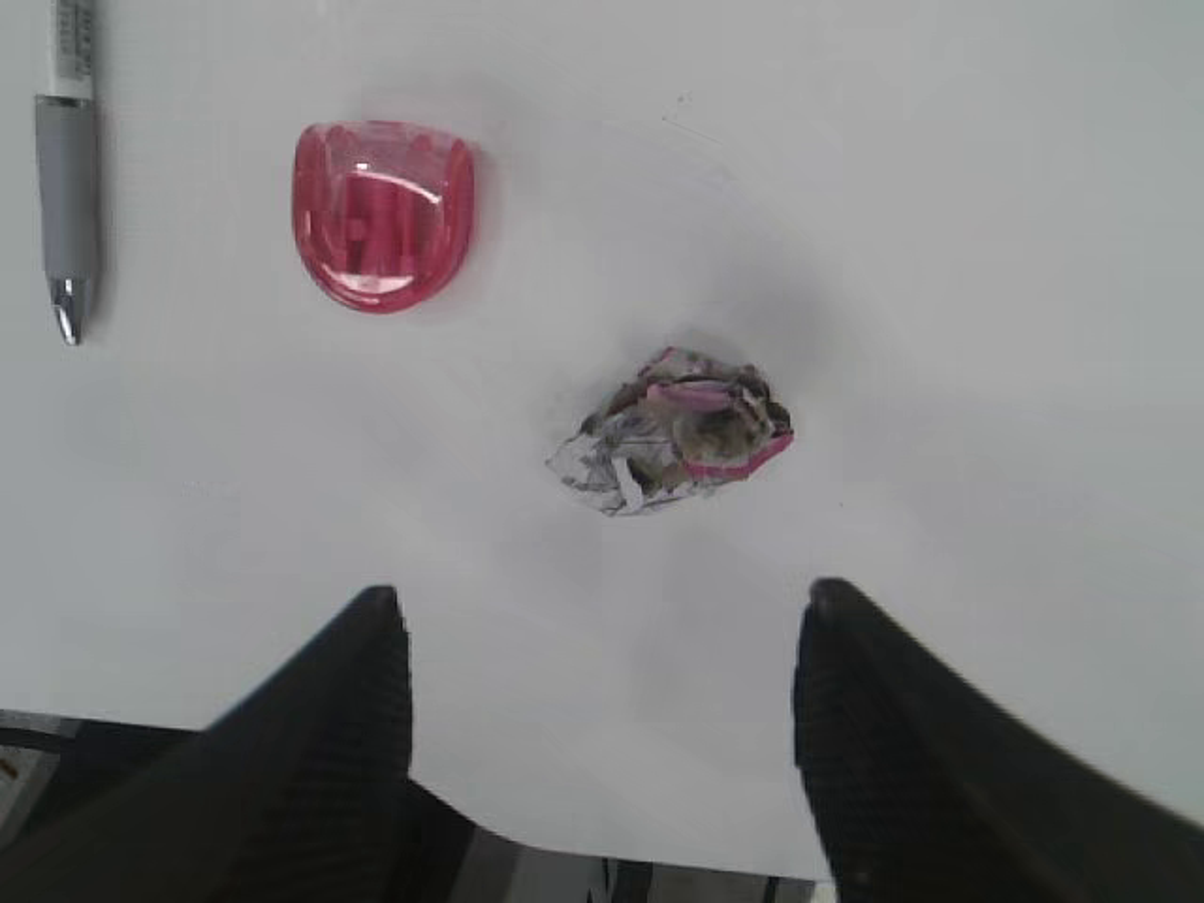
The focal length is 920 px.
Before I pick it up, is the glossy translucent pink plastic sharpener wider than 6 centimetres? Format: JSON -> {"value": false}
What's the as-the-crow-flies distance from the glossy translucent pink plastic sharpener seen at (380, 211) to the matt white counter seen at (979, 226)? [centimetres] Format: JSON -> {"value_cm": 13.0}
